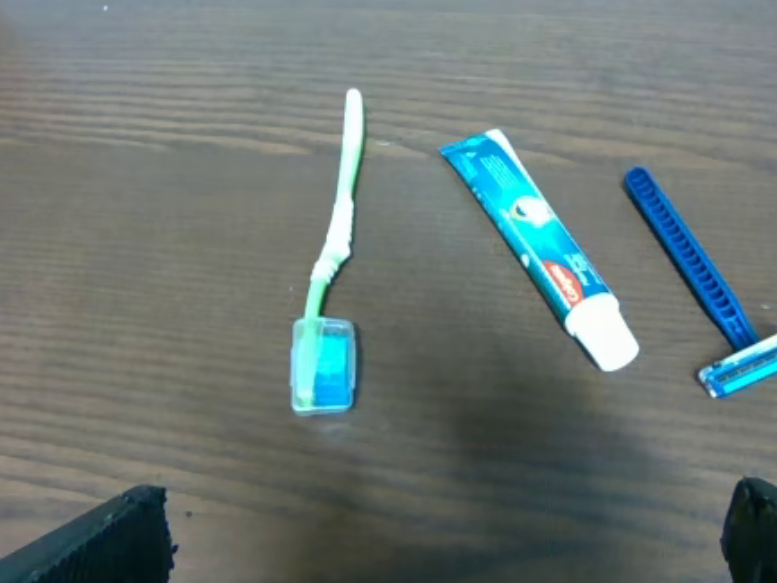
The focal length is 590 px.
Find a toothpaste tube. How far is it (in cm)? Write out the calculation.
Pixel: (485, 160)
Endpoints: (522, 264), (567, 232)
Span in the image = √((567 - 522)² + (264 - 232)²) = 55 px
Real span ≈ 2.3 cm
Distance from the camera = focal length × real span / span in the image = 590 × 2.3 / 55 = 24.7 cm
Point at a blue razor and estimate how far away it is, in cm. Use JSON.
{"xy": [767, 357], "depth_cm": 21.4}
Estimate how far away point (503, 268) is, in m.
0.254
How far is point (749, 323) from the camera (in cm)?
22.8
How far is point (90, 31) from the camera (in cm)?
37.3
